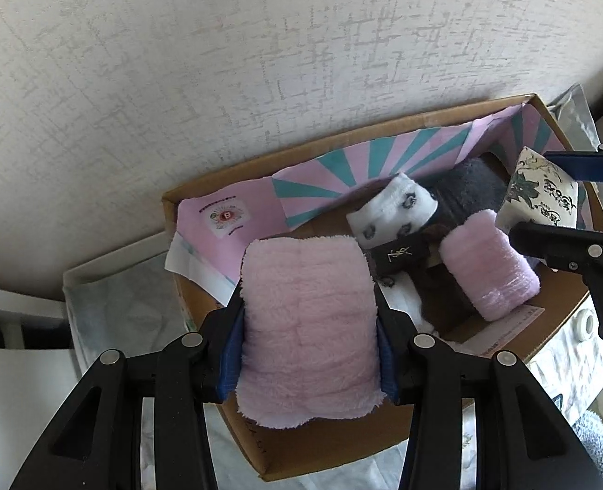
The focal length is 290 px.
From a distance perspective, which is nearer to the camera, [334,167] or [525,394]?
[525,394]

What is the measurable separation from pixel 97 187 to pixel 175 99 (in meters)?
0.069

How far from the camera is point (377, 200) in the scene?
0.651ft

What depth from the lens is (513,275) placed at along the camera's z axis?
6.04 inches

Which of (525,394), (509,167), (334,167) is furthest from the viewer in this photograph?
(509,167)

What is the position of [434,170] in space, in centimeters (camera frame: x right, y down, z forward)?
(10.7, -5.9, 20.7)

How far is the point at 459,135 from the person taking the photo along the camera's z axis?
6.90 inches

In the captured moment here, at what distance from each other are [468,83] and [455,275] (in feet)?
0.449

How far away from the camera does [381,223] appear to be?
0.198 meters

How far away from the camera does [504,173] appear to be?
217 mm

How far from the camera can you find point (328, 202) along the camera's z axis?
20.8cm

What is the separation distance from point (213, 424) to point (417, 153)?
10.73 inches

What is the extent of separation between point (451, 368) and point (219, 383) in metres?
0.061

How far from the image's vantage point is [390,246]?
7.56 inches

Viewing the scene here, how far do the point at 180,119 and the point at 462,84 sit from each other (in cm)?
17.8

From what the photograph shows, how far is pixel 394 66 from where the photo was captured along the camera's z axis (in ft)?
0.417

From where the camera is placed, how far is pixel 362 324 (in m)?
0.091

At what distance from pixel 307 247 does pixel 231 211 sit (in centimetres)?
7.8

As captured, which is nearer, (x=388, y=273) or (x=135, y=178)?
(x=135, y=178)

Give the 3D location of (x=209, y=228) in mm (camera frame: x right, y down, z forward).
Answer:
(-56, -10, 169)

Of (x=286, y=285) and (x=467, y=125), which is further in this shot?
(x=467, y=125)

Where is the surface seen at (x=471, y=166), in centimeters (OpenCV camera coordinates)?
(14.6, -6.6, 20.8)

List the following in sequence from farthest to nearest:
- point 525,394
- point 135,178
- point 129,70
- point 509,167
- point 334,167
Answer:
point 509,167 → point 334,167 → point 135,178 → point 129,70 → point 525,394
